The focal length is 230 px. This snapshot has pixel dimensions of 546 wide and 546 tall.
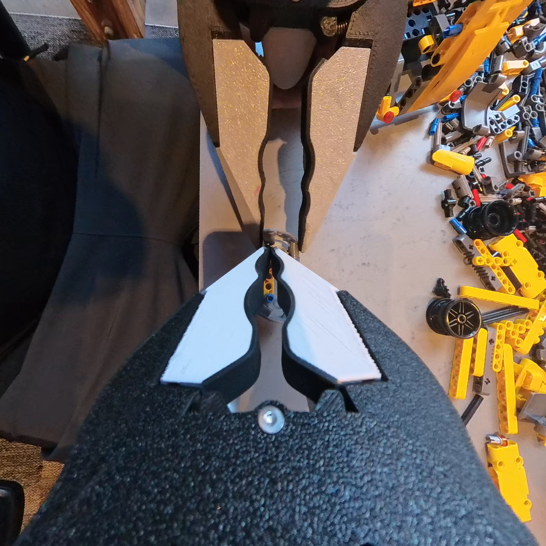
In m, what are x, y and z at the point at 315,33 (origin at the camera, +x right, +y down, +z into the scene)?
(0.019, -0.108, 0.104)

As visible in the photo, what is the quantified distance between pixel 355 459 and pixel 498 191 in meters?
0.258

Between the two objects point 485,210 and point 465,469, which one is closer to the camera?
point 465,469

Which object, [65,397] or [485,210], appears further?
[65,397]

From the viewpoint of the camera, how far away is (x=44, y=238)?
217 millimetres

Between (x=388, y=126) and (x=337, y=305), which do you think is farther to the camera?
(x=388, y=126)

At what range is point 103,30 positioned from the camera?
2.700ft

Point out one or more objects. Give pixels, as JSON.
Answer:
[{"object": "thin yellow holed beam", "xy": [268, 283]}]

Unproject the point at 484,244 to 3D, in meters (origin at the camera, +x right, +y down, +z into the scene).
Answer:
(0.181, -0.024, 0.196)

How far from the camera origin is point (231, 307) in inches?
3.50

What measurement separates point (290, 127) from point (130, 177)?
0.603 ft

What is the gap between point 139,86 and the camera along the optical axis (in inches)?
10.20

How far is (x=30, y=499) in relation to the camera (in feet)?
2.374

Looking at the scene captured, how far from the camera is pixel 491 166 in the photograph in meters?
0.212

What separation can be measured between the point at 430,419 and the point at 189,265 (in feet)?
0.971

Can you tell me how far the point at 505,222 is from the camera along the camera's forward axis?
0.192 m

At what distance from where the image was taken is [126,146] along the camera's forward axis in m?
0.254

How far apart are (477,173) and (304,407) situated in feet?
0.827
